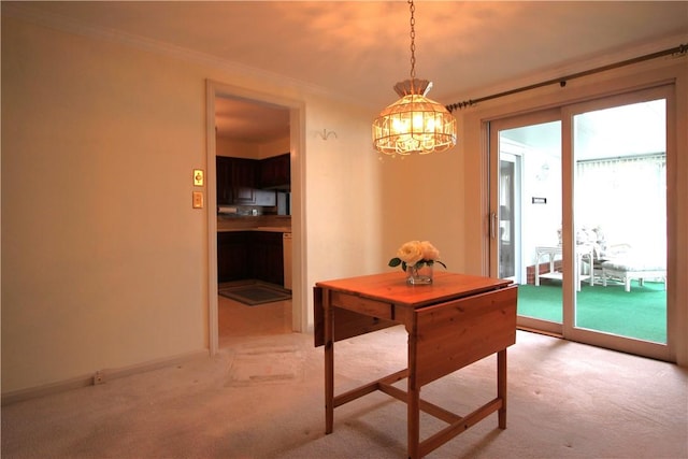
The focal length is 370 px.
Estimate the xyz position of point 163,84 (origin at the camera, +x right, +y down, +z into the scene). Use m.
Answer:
(-1.24, -1.00, 2.58)

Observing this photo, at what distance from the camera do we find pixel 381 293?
1.56 metres

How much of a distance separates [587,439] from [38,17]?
360 cm

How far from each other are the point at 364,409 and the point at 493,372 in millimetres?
967

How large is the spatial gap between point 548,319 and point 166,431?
3022 mm

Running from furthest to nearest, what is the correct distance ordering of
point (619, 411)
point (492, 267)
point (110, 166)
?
point (492, 267), point (110, 166), point (619, 411)

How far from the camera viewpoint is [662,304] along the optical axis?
2.87 m

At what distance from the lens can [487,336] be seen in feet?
5.61

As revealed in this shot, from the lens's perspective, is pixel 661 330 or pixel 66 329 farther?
pixel 661 330

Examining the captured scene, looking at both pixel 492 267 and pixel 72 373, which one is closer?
pixel 72 373

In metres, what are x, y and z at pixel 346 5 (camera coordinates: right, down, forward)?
(0.01, -1.24, 2.08)

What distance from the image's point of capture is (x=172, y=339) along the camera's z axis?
104 inches

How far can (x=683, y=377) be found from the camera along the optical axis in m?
2.32

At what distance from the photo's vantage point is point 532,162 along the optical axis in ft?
11.5

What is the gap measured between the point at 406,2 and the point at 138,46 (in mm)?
1748

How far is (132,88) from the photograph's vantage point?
2459mm

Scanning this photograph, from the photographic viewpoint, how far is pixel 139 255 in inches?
98.0

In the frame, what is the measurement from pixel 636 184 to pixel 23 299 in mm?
4209

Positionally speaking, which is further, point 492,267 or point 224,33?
point 492,267

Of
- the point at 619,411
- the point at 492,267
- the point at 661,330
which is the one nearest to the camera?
the point at 619,411

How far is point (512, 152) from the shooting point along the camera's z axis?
3.55 m

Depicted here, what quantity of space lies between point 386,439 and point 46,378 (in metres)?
1.99

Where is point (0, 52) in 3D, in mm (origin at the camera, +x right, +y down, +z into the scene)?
(-1883, -973, 2053)
